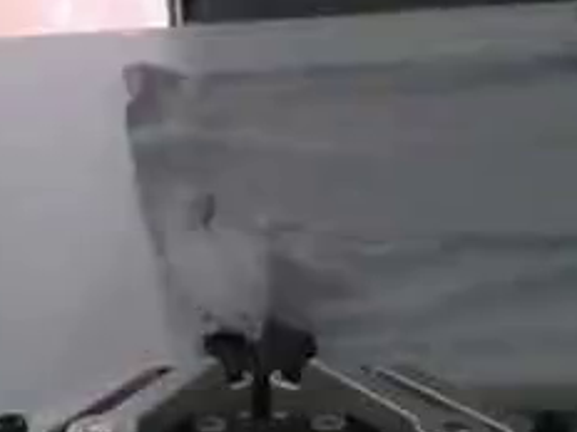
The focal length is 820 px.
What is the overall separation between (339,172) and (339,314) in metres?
0.126

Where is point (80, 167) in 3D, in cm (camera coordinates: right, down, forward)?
(-10.5, -2.4, 40.4)

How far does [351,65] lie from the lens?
51.2 centimetres

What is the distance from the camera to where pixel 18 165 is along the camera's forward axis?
0.403 m

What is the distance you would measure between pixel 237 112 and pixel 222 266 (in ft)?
0.509

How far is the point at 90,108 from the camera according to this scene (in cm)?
46.7

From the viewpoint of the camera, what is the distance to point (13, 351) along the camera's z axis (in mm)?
281

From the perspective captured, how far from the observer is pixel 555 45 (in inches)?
21.51

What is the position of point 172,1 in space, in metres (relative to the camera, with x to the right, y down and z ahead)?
(-0.152, -0.280, 1.041)

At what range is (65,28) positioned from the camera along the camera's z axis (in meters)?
1.684

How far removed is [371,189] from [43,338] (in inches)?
6.42

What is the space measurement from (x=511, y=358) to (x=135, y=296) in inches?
5.23

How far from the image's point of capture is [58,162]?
40.6cm

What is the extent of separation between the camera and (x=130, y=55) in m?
0.548

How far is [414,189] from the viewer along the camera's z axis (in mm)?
374

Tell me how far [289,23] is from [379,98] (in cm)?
16.3

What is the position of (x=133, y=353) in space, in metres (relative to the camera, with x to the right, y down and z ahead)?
(-0.053, 0.047, 0.280)
